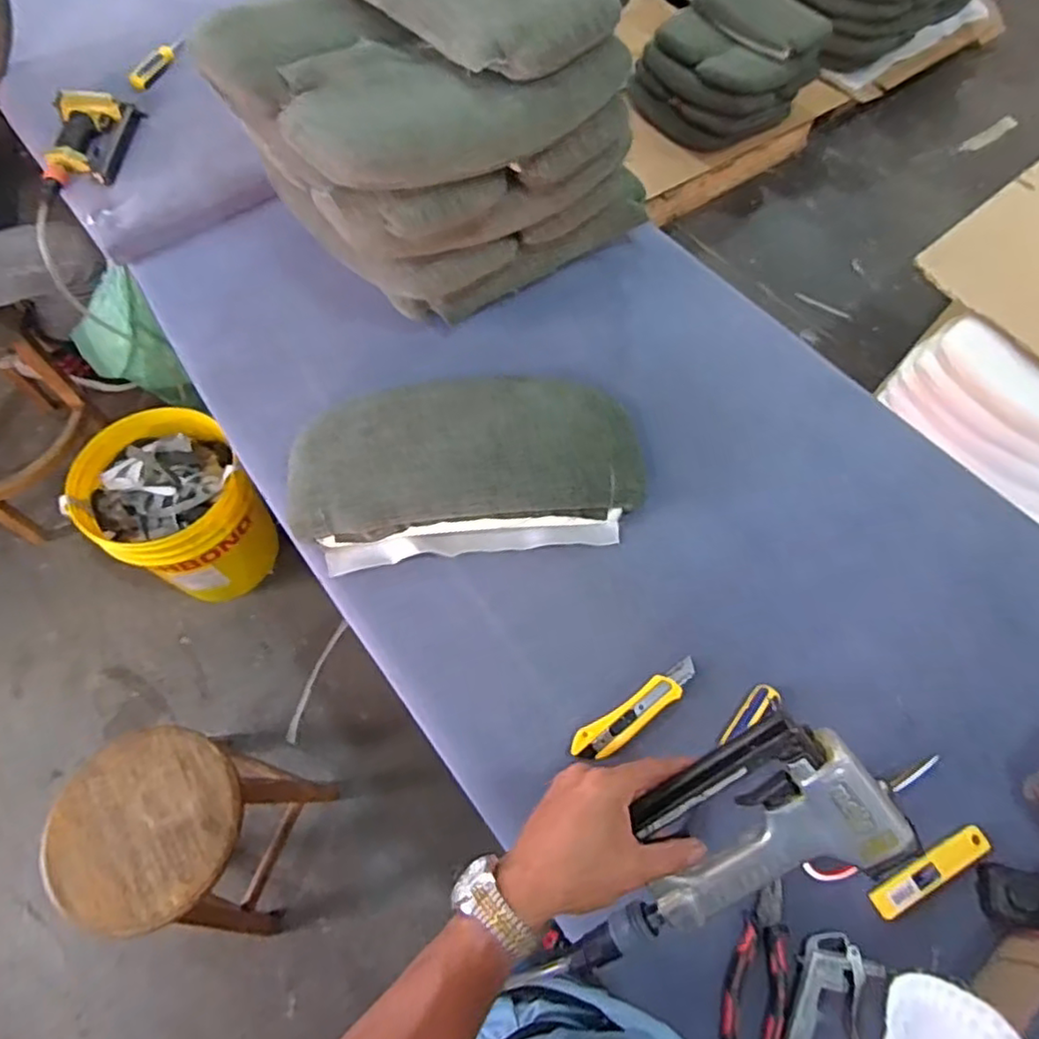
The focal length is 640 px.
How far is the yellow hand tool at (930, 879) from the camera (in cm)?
64.3
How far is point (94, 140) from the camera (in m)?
1.06
